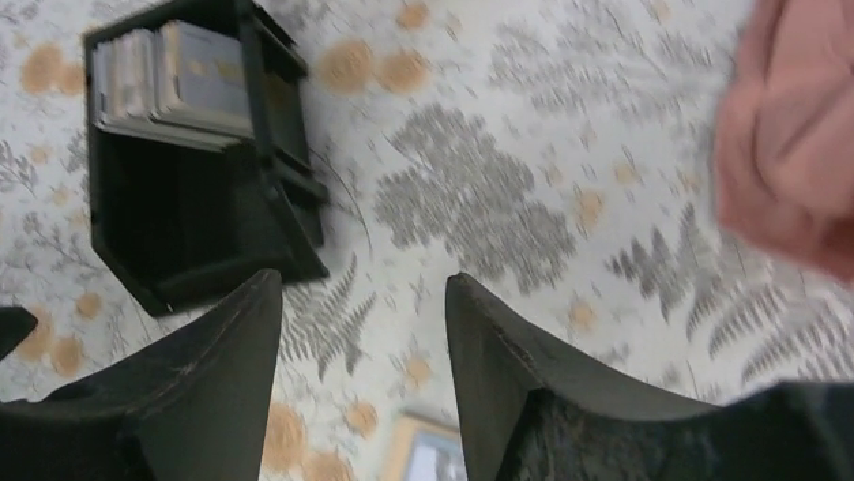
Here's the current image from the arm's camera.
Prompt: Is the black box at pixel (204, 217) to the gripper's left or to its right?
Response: Left.

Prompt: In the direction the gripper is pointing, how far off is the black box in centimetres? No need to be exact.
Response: About 17 cm.

